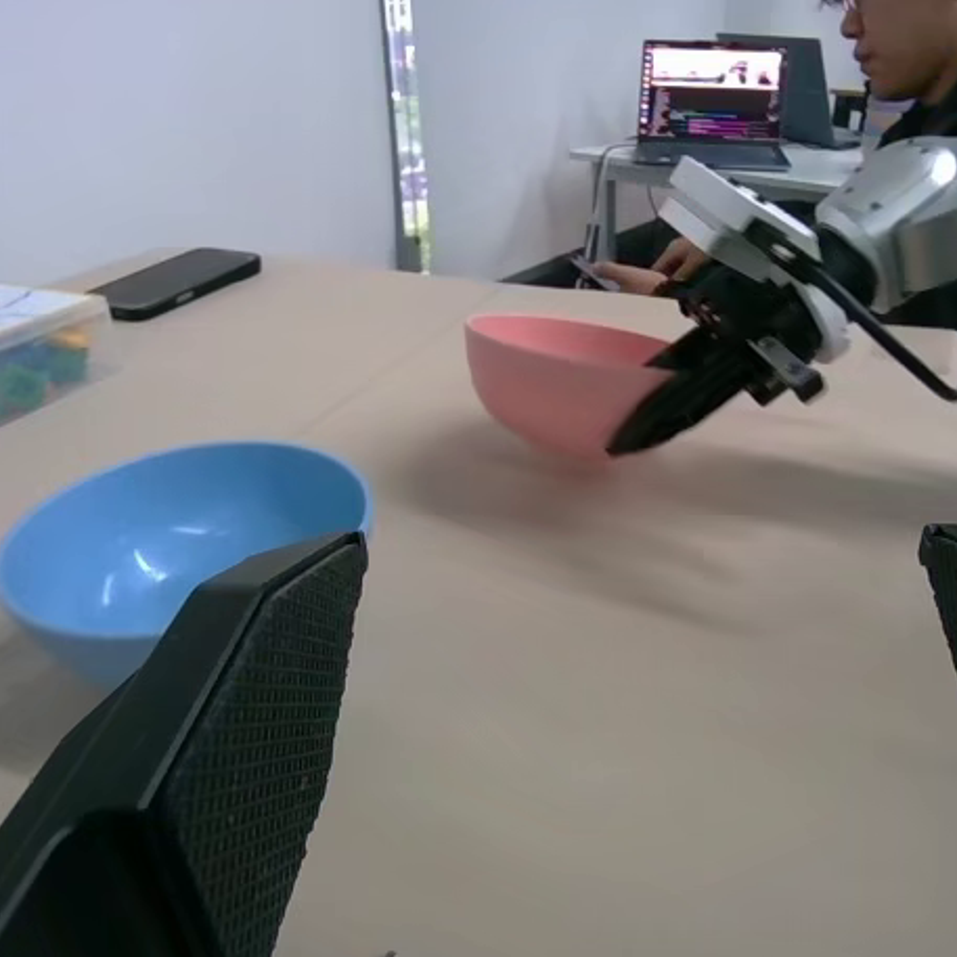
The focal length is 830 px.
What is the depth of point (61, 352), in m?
0.544
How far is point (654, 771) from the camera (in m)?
0.274
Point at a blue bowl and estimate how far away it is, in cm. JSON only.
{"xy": [97, 570], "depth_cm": 34.0}
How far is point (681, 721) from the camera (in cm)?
29.3
